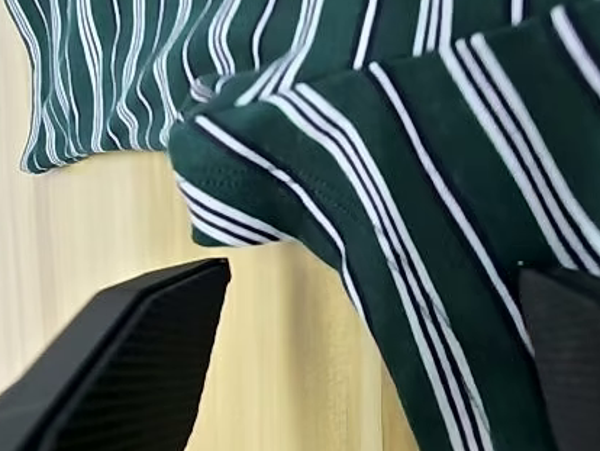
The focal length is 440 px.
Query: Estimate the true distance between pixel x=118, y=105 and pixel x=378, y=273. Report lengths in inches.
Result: 6.2 in
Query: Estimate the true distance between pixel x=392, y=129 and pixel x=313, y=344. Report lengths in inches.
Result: 2.8 in
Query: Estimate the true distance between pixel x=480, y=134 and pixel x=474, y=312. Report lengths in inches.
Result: 1.6 in
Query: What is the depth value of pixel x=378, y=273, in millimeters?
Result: 111 mm
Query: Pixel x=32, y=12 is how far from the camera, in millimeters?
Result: 280 mm
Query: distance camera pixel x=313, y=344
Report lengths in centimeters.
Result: 13.7 cm
